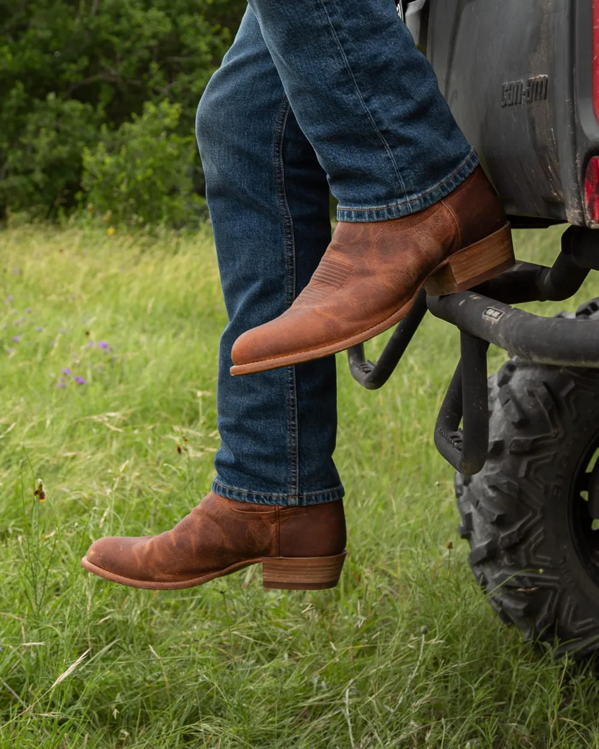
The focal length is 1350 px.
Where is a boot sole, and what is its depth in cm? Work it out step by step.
Position in the image: (434, 285)
Opposite edges: (234, 374), (513, 246)
Span in the image = √((513 - 234)² + (374 - 246)²) = 307 px
Actual span ≈ 30.2 cm
Distance = focal length · actual span / span in the image = 1350 · 30.2 / 307 = 132.8 cm
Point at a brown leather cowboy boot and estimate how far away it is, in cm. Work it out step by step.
Position in the image: (383, 276)
Opposite edges: (230, 371), (502, 209)
Span in the image = √((502 - 230)² + (371 - 209)²) = 317 px
Actual span ≈ 30.3 cm
Distance = focal length · actual span / span in the image = 1350 · 30.3 / 317 = 129.0 cm
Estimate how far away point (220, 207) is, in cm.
150.5
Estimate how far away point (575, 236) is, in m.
1.289
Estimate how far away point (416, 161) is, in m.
1.287
